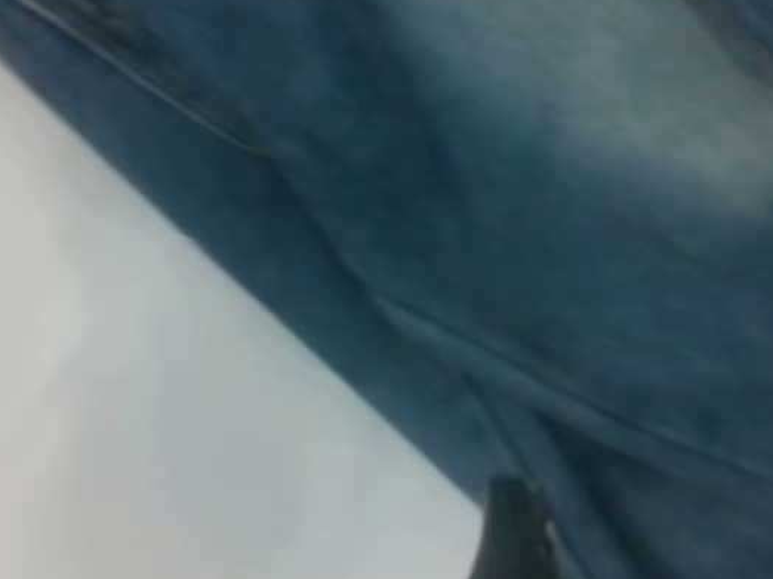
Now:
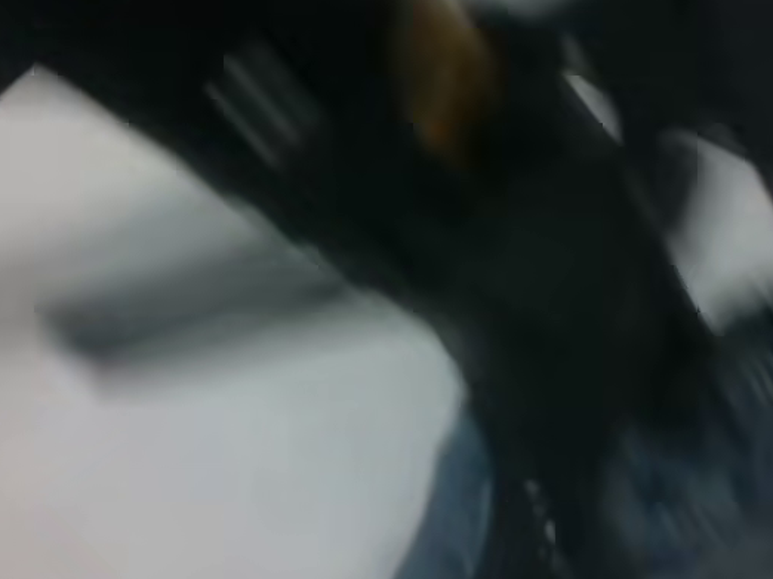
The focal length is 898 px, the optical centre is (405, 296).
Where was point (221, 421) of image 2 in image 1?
out of view
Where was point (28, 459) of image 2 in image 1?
out of view
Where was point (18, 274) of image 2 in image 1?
out of view
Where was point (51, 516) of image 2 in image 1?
out of view
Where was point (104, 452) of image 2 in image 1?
out of view
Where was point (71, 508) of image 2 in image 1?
out of view
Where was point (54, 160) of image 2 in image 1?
out of view
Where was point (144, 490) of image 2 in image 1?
out of view
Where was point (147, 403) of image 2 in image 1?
out of view
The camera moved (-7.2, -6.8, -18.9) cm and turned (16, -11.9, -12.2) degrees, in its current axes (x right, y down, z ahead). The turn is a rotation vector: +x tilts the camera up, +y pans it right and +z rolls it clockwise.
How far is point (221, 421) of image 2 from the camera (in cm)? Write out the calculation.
Same point in image 1: out of view, so can't triangulate
Depth ~ 57.5 cm
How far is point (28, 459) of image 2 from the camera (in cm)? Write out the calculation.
Same point in image 1: out of view, so can't triangulate
Depth ~ 61.1 cm
